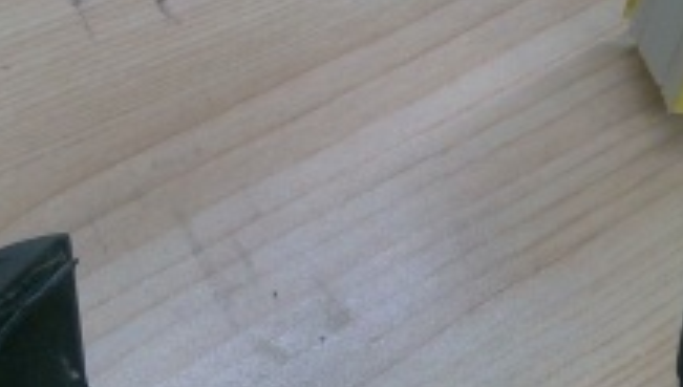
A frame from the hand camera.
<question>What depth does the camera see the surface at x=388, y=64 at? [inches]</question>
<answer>Roughly 7.2 inches from the viewpoint.</answer>
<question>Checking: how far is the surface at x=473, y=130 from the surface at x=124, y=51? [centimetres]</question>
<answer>About 9.3 centimetres apart.</answer>
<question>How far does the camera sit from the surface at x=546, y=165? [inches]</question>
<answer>6.7 inches, roughly.</answer>
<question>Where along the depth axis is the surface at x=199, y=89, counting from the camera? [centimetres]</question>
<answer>About 17.5 centimetres.</answer>
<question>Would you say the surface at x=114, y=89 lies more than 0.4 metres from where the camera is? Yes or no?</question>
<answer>No.</answer>
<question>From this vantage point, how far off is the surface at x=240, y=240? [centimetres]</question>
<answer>Maybe 15.7 centimetres.</answer>
